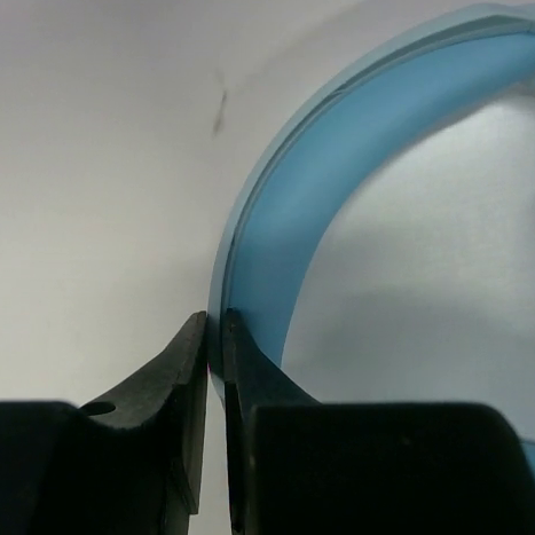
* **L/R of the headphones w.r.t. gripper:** right
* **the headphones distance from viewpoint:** 15.5 centimetres
